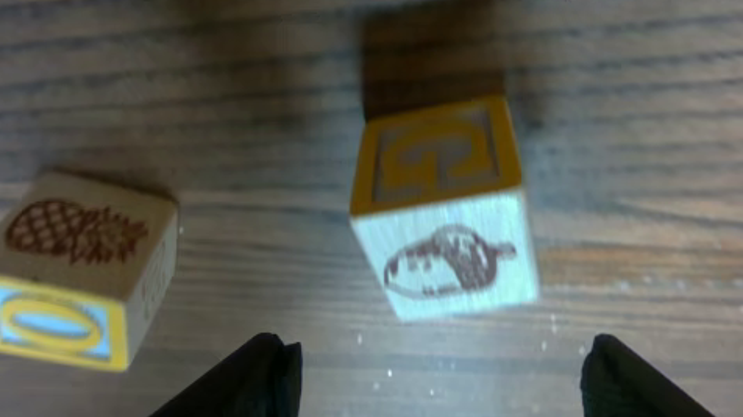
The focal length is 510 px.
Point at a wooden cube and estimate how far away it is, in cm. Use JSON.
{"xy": [66, 275], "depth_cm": 10.0}
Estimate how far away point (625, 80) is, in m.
0.100
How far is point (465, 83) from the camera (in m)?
0.101
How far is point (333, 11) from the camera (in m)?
0.092
